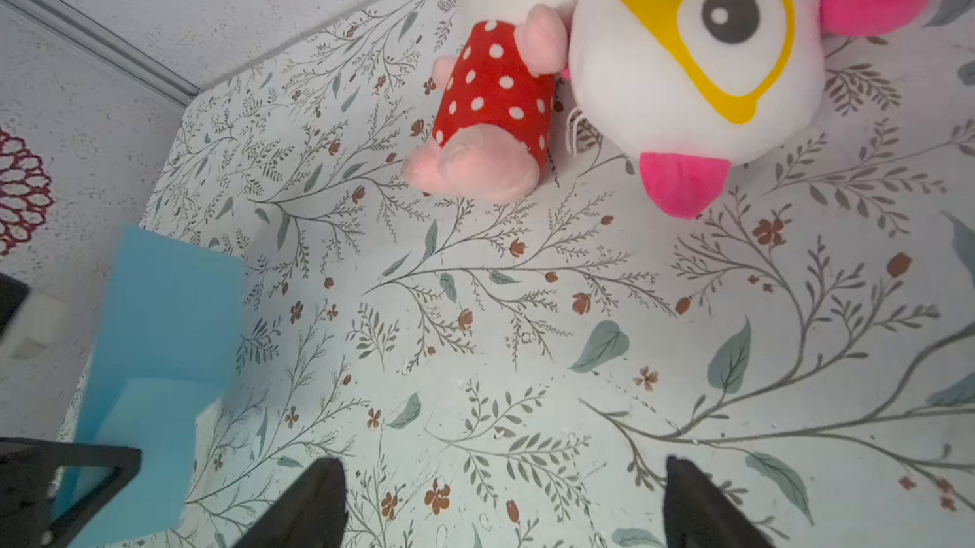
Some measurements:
Q: What's the z-distance of the fuzzy cloth pink plush toy @ column 495, row 104 from the camera in cm?
A: 23.8 cm
Q: From what the wrist cam shows, up or down to be dead-on the fuzzy cloth pink plush toy @ column 495, row 104?
A: up
